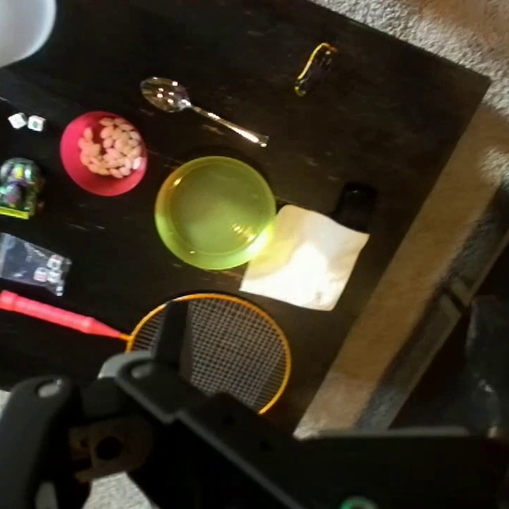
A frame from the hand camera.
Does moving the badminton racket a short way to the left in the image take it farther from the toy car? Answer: no
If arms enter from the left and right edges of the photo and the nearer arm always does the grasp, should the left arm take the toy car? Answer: yes
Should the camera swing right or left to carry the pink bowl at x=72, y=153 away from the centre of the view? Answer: right
